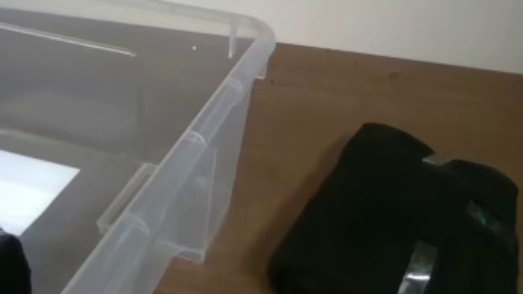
Q: Which side of the image centre has room free of the black garment near 394,202, right or left?
A: left
Q: Is it false that the black garment near 394,202 sits left of the photo's centre?
A: yes
